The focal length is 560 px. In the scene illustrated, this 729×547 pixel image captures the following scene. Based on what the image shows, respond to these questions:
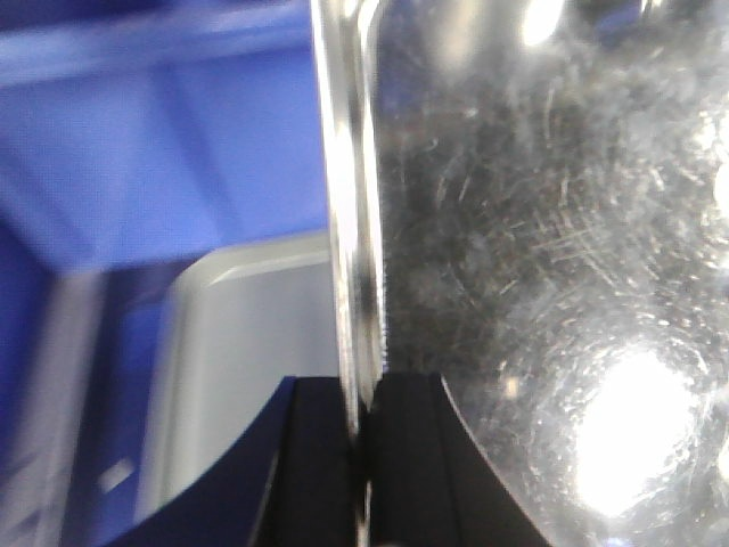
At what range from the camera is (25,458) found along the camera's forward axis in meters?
0.304

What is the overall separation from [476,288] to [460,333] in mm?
13

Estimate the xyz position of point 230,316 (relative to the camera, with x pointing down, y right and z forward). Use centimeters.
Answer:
(4.2, -7.5, 35.1)

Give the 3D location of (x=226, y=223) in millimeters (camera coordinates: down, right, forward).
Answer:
(-16, -81, 365)

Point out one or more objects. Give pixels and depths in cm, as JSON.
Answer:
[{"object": "scratched silver tray", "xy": [546, 228], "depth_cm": 15.8}]

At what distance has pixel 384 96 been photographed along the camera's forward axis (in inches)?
6.21

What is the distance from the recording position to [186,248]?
0.378 m

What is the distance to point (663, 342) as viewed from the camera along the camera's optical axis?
0.154 metres

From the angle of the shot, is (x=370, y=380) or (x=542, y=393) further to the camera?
(x=542, y=393)

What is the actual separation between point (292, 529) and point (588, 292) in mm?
113

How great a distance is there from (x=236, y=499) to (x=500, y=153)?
121mm

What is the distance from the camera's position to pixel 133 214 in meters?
0.349

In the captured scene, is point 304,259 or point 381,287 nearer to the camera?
point 381,287

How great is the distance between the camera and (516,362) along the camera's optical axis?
0.493 ft

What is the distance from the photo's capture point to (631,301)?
156mm

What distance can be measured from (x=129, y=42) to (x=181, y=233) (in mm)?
138

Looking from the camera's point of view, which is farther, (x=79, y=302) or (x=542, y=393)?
(x=79, y=302)

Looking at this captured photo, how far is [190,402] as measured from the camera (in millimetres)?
323
